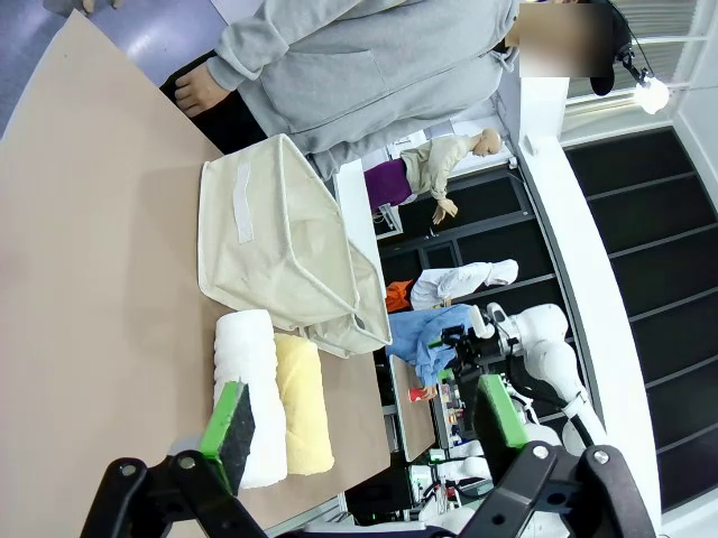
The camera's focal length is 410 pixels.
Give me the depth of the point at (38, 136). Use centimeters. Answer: Around 28.0 centimeters.
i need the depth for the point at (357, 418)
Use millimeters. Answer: It's roughly 982 millimeters from the lens.
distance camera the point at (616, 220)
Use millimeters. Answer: Its depth is about 3440 millimeters.
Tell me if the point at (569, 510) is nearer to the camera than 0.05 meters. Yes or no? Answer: no
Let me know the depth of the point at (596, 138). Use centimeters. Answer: It's about 368.3 centimeters away.
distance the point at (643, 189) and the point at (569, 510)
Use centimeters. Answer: It comes to 448.0 centimeters.
